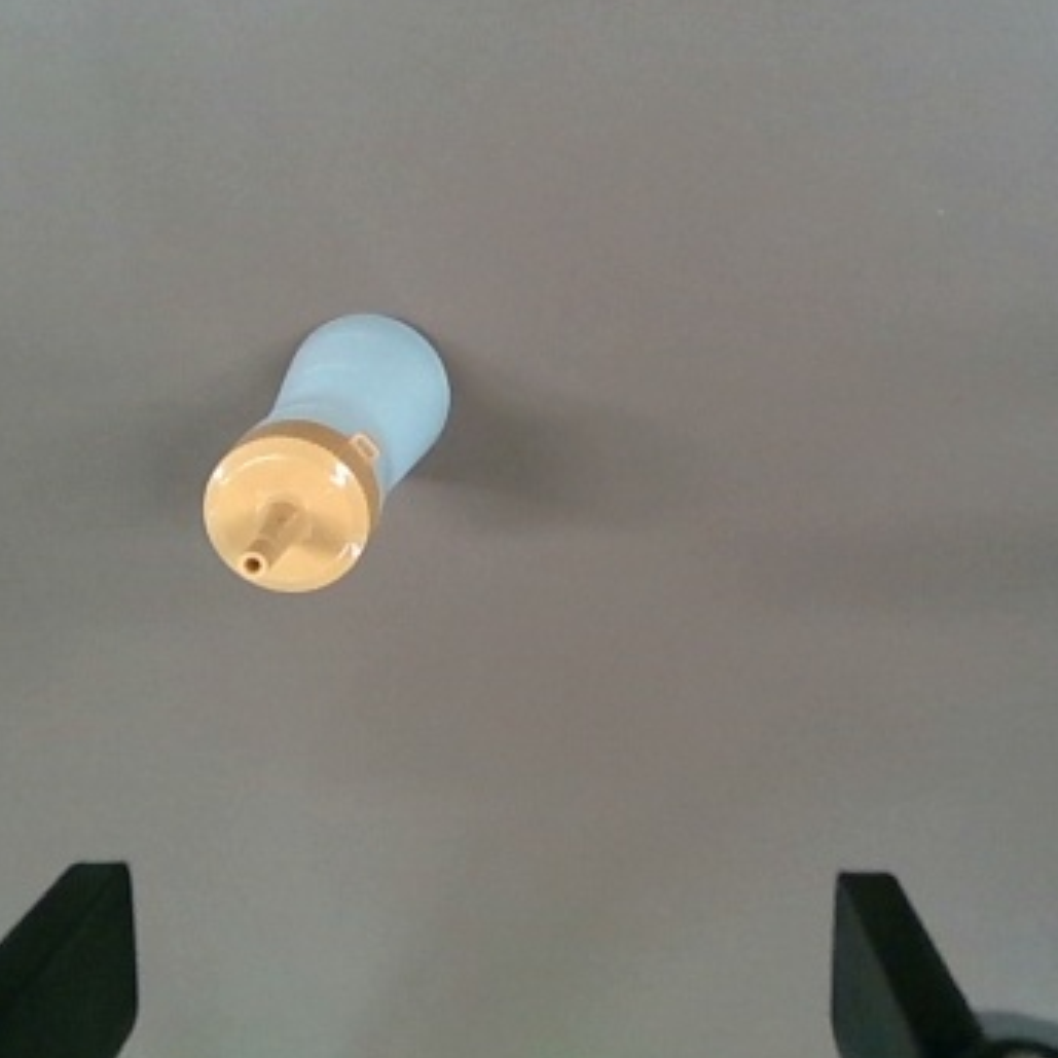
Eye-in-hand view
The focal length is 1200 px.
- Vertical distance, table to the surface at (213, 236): 0.0in
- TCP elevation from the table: 14.6in
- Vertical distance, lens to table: 19.9in
